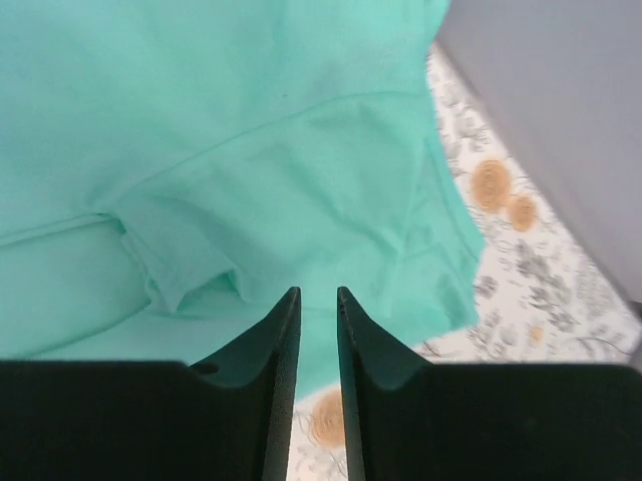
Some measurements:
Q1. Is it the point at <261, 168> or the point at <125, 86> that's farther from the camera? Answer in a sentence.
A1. Looking at the point at <261, 168> and the point at <125, 86>, the one further back is the point at <261, 168>.

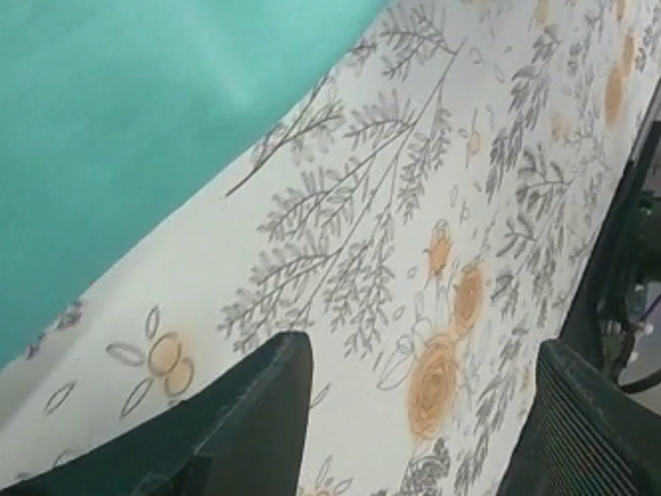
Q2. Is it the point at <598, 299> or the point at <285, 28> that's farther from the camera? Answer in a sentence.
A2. Looking at the point at <598, 299> and the point at <285, 28>, the one further back is the point at <598, 299>.

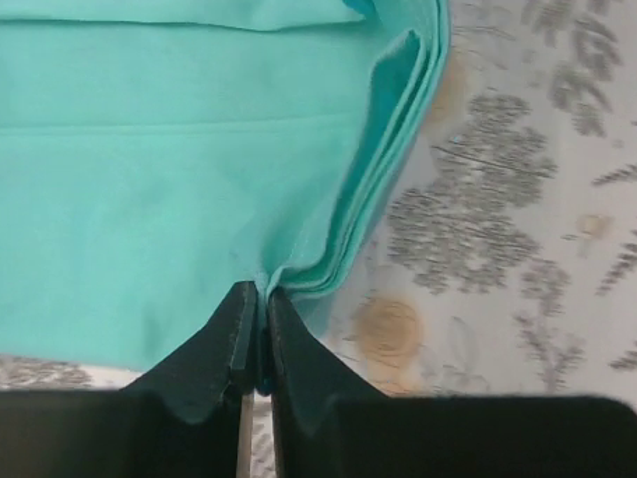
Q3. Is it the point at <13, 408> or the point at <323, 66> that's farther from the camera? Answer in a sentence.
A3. Looking at the point at <13, 408> and the point at <323, 66>, the one further back is the point at <323, 66>.

